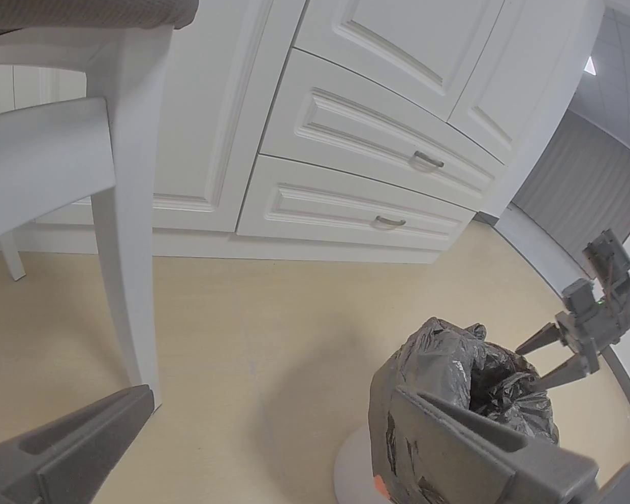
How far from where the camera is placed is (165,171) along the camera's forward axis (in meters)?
0.387

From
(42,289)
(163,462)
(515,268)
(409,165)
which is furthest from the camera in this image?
(515,268)

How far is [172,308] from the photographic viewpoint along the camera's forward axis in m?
0.432

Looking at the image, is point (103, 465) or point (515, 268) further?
point (515, 268)

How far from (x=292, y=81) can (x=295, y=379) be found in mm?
497

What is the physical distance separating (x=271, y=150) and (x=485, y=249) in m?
1.618

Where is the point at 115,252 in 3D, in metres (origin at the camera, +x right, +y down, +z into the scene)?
(-0.108, -0.001, 0.118)

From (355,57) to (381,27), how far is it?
7.3 centimetres

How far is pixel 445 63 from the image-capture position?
445 mm

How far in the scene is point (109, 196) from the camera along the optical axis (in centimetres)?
9.9

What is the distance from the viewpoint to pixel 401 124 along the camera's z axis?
1.661 ft

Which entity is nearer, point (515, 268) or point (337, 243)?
point (337, 243)

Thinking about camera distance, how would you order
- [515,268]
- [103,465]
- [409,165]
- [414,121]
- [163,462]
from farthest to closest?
[515,268] → [409,165] → [414,121] → [163,462] → [103,465]

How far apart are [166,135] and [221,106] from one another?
0.319ft

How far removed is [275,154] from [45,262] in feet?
1.662

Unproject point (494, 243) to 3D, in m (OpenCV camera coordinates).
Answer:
(1.317, -0.069, 1.774)

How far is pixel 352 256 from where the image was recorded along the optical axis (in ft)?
2.511

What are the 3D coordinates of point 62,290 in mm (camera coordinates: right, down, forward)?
(-455, 68, 341)

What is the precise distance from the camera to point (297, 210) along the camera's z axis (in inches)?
22.07

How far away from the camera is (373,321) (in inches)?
24.71

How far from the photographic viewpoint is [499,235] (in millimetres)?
2095

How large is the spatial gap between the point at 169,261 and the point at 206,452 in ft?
1.255
